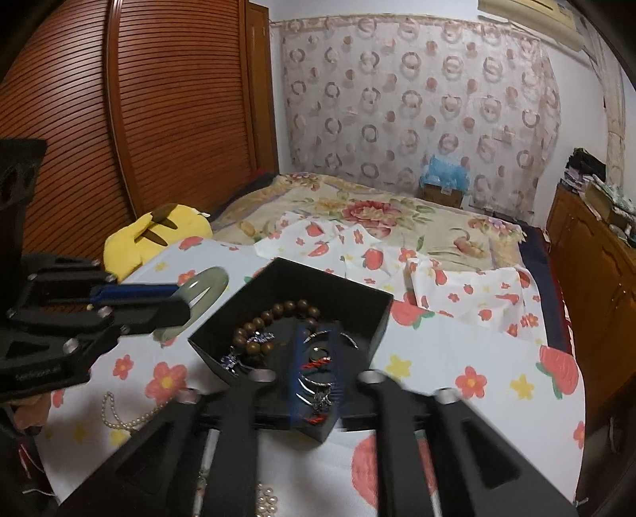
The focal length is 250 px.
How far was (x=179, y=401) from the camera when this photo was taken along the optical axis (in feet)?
0.199

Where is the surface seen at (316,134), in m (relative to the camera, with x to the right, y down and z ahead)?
(-0.007, -1.173, 1.926)

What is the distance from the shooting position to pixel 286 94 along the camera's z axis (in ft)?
5.861

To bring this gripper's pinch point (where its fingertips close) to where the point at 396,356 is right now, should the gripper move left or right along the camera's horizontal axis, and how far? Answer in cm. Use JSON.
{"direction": "right", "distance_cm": 7.5}

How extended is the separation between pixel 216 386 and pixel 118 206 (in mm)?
856

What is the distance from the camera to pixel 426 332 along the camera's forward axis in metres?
0.234

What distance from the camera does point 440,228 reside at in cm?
96.1

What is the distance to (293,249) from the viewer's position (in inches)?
32.19

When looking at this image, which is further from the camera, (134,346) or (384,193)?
(384,193)

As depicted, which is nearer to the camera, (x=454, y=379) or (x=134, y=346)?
(x=454, y=379)

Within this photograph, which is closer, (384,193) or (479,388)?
(479,388)

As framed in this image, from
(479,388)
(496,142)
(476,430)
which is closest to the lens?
(476,430)

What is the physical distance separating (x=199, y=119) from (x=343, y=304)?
3.431ft

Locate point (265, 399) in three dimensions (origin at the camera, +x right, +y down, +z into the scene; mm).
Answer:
(-17, 43, 71)

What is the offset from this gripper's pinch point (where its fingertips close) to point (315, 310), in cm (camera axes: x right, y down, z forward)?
(-0.3, 0.7, 12.0)

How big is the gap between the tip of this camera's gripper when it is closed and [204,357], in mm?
112

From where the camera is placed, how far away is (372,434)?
159 mm

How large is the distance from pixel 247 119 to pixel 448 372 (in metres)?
1.322

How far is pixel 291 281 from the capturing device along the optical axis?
0.838 feet

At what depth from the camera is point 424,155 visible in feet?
5.386

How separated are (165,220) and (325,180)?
0.924 meters

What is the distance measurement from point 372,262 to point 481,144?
1.515 m

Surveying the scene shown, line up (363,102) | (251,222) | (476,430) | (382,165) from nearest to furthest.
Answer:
(476,430) < (251,222) < (363,102) < (382,165)

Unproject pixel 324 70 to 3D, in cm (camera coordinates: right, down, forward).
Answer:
(6.5, -161.9, 152.3)

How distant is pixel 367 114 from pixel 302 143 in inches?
26.69

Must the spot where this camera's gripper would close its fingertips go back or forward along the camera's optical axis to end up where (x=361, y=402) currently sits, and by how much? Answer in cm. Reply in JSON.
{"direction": "back", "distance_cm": 5.8}

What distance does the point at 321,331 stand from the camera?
24.0 cm
